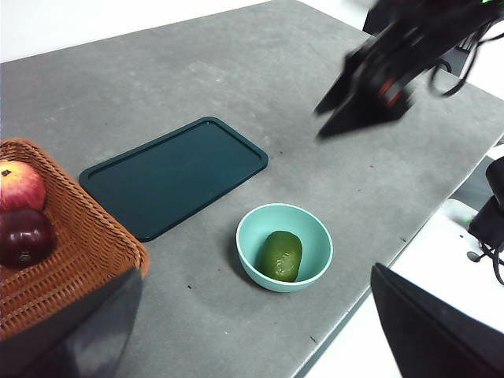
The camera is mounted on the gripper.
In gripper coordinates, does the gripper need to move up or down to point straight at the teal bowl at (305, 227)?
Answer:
down
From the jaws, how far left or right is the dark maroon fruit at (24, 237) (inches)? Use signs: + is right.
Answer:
-10
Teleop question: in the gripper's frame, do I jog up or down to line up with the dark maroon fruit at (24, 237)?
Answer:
down
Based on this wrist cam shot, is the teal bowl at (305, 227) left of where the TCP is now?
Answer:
no
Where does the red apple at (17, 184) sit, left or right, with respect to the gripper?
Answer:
left
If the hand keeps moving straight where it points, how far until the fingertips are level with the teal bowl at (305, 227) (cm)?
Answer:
32
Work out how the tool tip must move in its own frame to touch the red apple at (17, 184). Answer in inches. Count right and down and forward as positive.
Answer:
[-11, +3, +11]
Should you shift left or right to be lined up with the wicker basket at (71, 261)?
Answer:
left
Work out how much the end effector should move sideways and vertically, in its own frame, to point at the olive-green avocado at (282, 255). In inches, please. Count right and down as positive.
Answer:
[+1, +6]
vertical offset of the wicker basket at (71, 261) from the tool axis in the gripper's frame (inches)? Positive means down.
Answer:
+6
